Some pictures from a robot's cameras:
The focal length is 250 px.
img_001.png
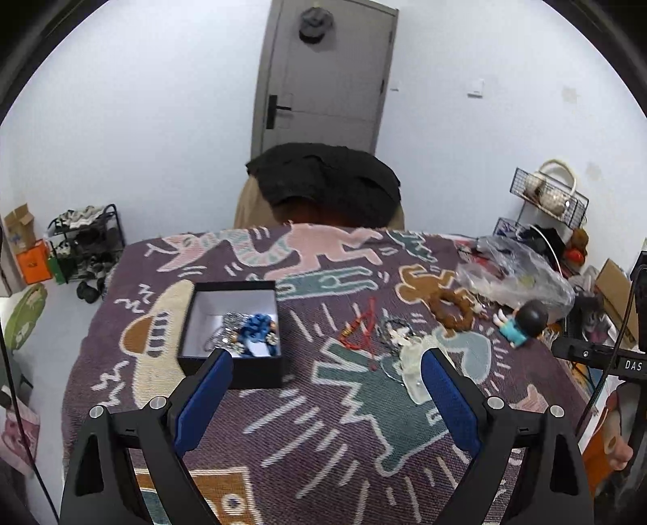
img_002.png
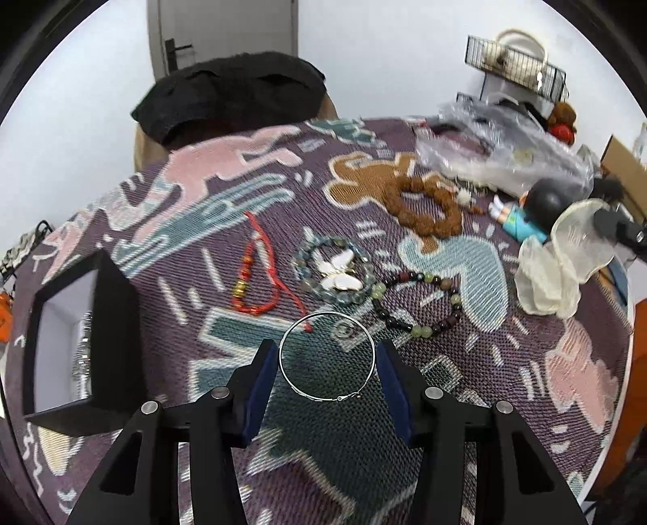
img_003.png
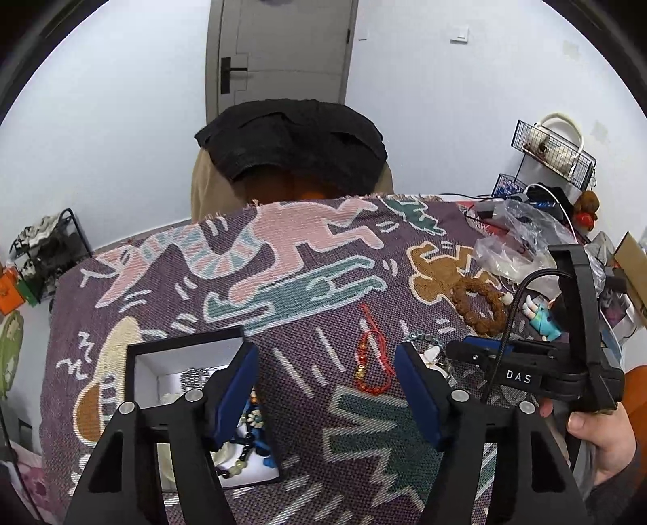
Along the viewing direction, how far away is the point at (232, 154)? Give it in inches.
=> 17.1
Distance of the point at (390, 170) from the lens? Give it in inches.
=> 24.8
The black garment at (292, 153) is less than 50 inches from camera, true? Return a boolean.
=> true
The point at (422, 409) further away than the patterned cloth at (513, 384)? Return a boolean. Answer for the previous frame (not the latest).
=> false
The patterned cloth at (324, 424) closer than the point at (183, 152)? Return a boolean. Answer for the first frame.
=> true
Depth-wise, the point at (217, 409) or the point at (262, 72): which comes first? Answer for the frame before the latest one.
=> point at (217, 409)
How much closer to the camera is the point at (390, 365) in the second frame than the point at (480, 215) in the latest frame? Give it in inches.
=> 15.5
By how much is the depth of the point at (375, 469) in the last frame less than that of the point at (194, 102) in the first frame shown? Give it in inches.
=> 36.1
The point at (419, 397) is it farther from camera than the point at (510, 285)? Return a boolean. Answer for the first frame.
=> false
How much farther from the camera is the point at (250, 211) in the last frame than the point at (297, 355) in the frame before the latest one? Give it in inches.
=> 7.6
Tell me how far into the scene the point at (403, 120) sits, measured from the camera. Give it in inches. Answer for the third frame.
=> 39.7
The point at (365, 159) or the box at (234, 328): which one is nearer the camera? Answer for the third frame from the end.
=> box at (234, 328)
